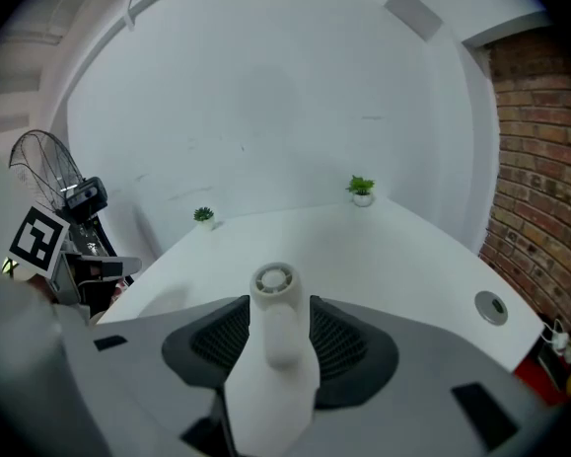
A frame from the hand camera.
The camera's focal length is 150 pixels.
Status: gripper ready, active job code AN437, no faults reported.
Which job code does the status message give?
AN437
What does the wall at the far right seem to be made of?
It seems to be made of reddish-brown bricks.
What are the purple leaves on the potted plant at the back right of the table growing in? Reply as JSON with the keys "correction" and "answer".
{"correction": "The leaves are green, not purple.", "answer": "a small white pot"}
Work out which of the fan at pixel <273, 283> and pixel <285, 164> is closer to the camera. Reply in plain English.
Measured from the camera, the closer of the fan at pixel <273, 283> and pixel <285, 164> is the fan at pixel <273, 283>.
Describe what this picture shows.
A wide-angle view over a gripper shows a white table with two small potted plants, a pale wall behind it, and some equipment with a black-and-white marker on the left.
